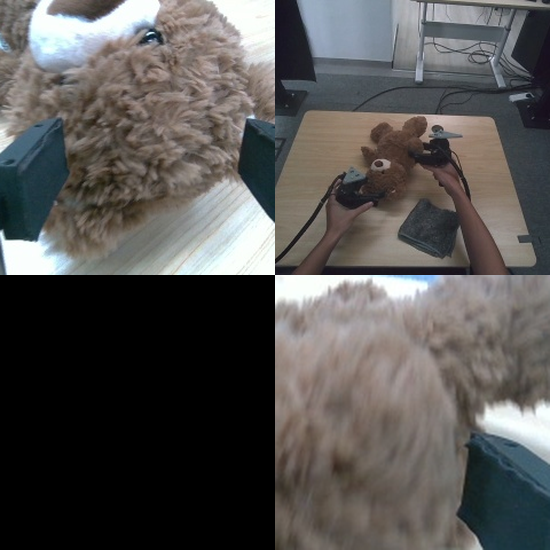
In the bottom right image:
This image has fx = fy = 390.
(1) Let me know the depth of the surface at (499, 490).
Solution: 0.090 m
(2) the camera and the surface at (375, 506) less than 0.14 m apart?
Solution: yep
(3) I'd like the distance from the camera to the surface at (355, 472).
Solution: 0.091 m
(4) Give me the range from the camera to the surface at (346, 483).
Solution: 0.090 m
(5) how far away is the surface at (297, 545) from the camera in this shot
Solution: 0.086 m
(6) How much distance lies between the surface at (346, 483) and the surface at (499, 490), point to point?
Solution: 0.034 m
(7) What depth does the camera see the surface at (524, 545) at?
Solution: 0.082 m
